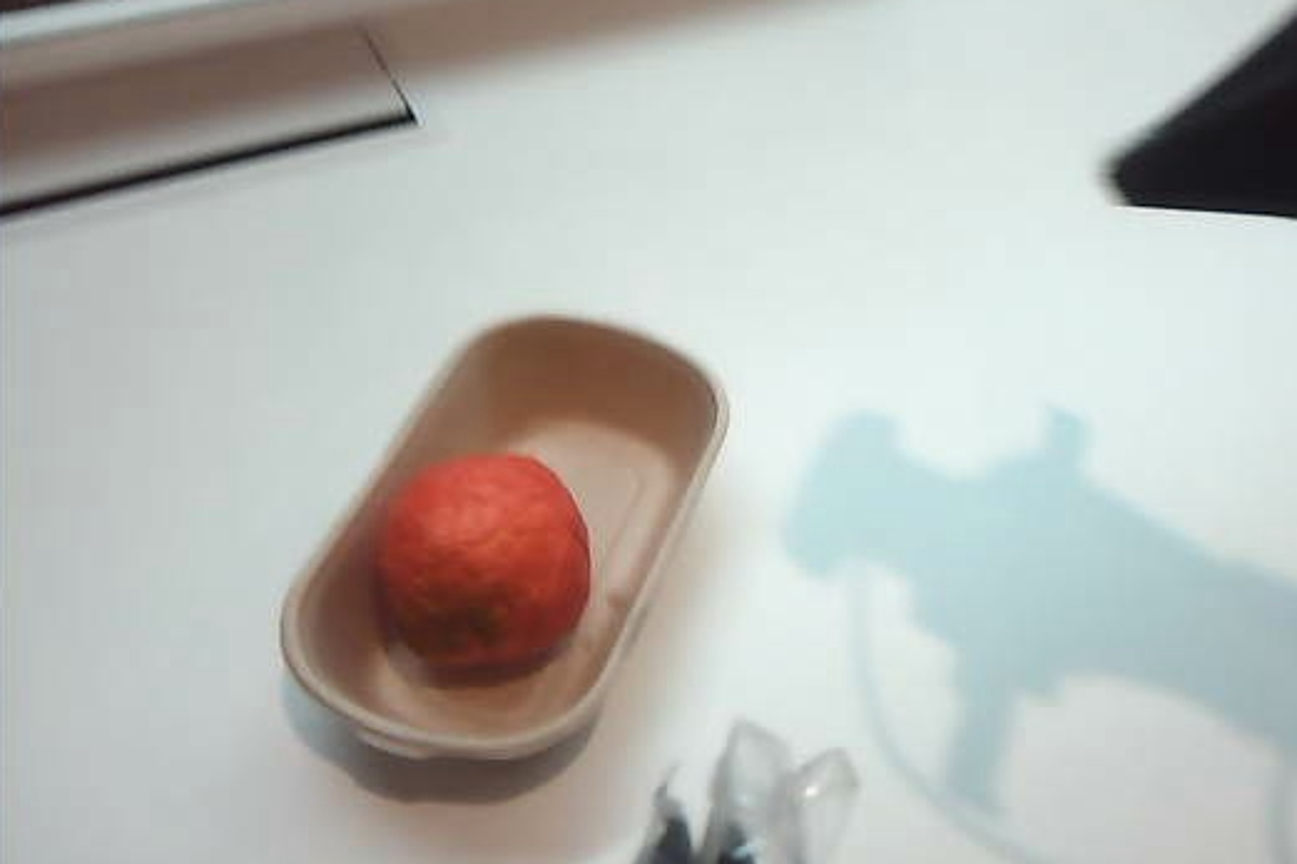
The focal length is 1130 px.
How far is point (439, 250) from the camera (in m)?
0.56
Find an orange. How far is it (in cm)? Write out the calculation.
Pixel: (484, 534)
Edge pixels: (463, 457), (505, 667)
Apparent span = sqrt((505 - 463)^2 + (667 - 457)^2) = 214 px
Physical span: about 7.4 cm
Distance from the camera = focal length * physical span / apparent span = 1130 * 7.4 / 214 = 39.1 cm
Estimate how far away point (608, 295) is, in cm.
55.2
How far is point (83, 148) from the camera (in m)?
0.57
